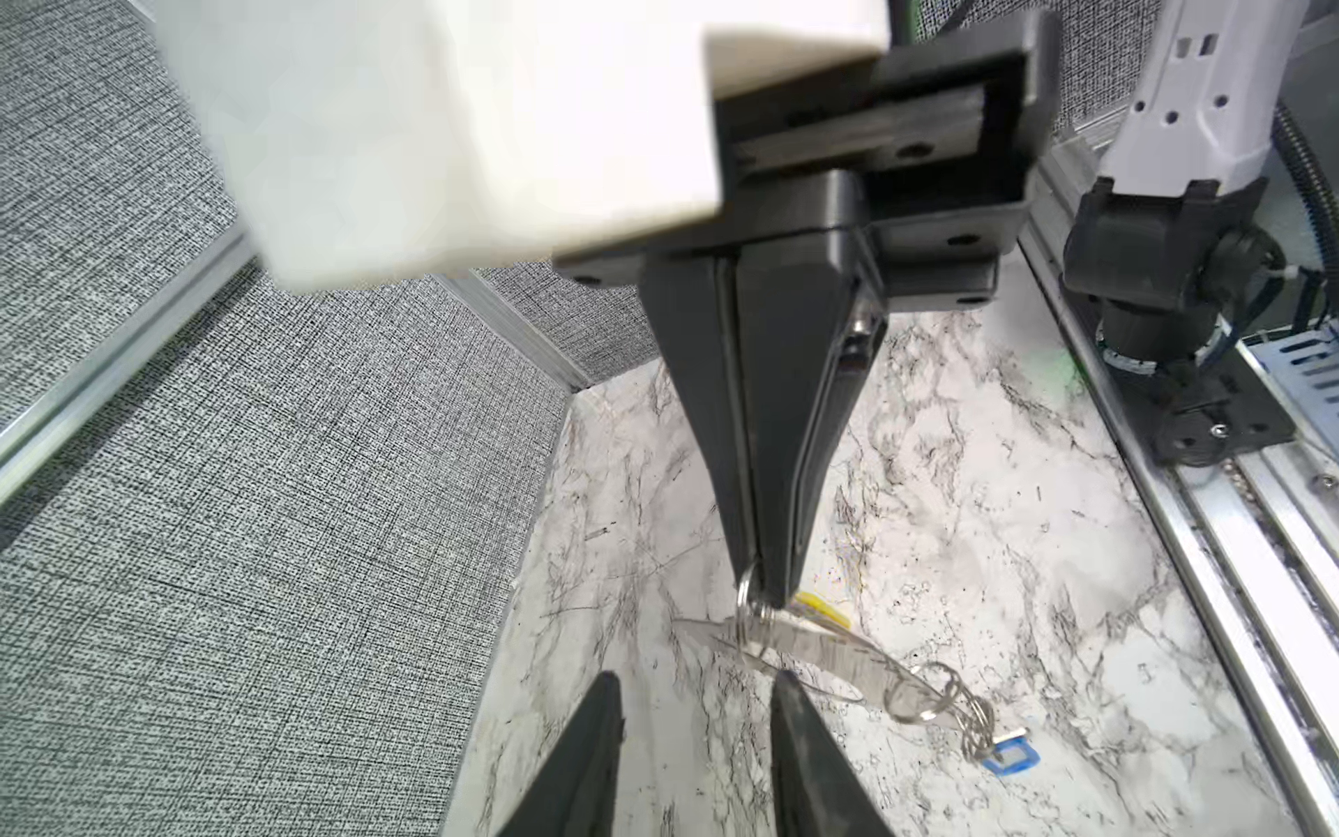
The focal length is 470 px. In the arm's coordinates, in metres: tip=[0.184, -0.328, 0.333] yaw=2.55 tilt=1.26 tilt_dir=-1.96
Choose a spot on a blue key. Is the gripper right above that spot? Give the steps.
Blue key: at (1010, 758)
Spot straight below the gripper: (966, 821)
Gap right in the picture ≈ 0.038 m
Gap up in the picture ≈ 0.028 m
Picture right, in the arm's axes = (cos(yaw), sin(yaw)) = (cos(2.55), sin(2.55)) = (-0.830, 0.558)
Picture up, in the arm's axes = (-sin(yaw), cos(yaw)) = (-0.558, -0.830)
Move = gap right × picture right + gap up × picture up = 0.038 × (-0.830, 0.558) + 0.028 × (-0.558, -0.830) = (-0.047, -0.002) m
New position = tip + move = (0.184, -0.328) + (-0.047, -0.002) = (0.137, -0.330) m
Length of the move = √((-0.047)² + (-0.002)²) = 0.047 m
Lined up (within 0.02 m)? 0.047 ≥ 0.02, so no
